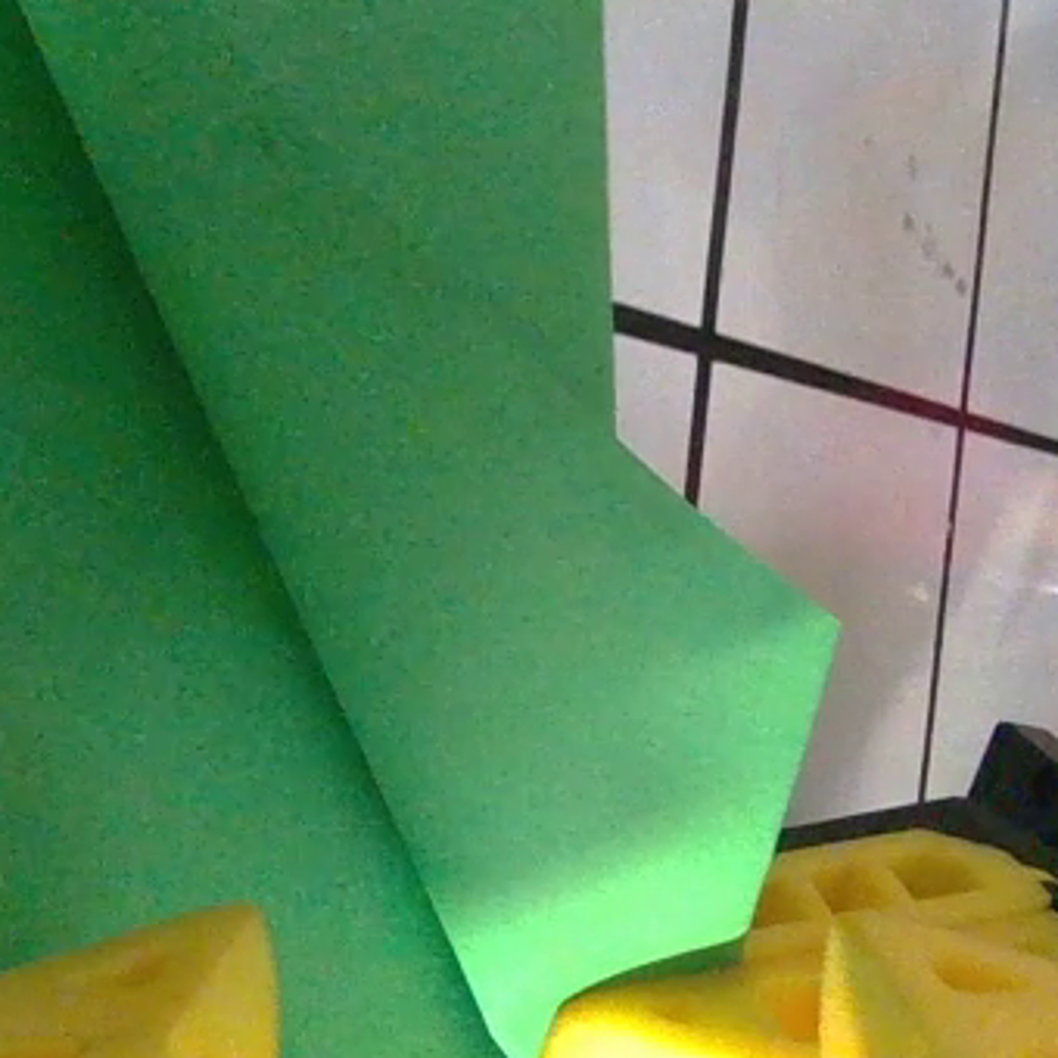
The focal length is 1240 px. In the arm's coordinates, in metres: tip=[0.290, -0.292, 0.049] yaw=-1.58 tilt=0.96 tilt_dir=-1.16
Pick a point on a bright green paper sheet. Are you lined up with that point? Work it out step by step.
Bright green paper sheet: at (57, 141)
Where the gripper would land if lowered vertically: (235, 854)
Error right in the picture: about -0.015 m
Error up in the picture: about 0.064 m
Picture right, in the arm's axes = (cos(yaw), sin(yaw)) = (cos(-1.58), sin(-1.58)) = (-0.009, -1.000)
Picture up, in the arm's axes = (-sin(yaw), cos(yaw)) = (1.000, -0.009)
Move = error right * picture right + error up * picture up = -0.015 * (-0.009, -1.000) + 0.064 * (1.000, -0.009) = (0.064, 0.014) m
Goal = tip + move = (0.290, -0.292) + (0.064, 0.014) = (0.354, -0.278) m
Length of the move = sqrt(0.064^2 + 0.014^2) = 0.066 m
Lined up (within 0.02 m)? 0.066 >= 0.02, so no
